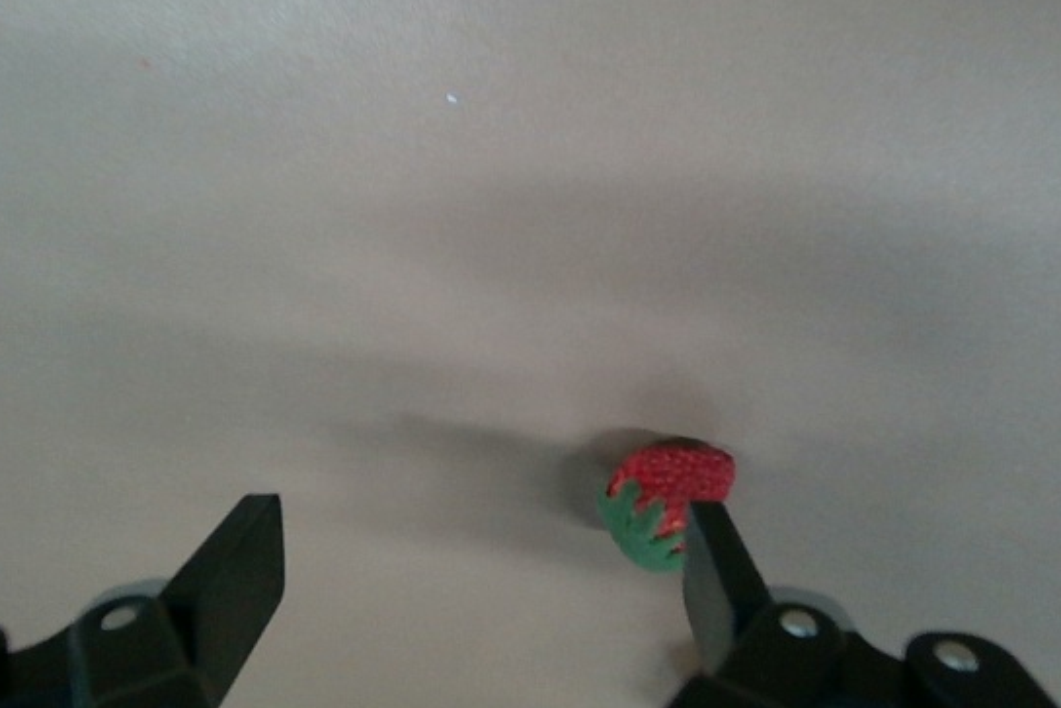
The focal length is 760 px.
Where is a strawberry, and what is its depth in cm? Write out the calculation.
Pixel: (671, 474)
Endpoints: (625, 552), (698, 442)
Apparent size = sqrt((698 - 625)^2 + (552 - 442)^2) = 132 px
Real size: about 3.6 cm
Depth = focal length * real size / apparent size = 760 * 3.6 / 132 = 20.7 cm
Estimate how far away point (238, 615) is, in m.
0.128
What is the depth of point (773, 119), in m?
0.200
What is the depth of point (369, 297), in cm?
21.2
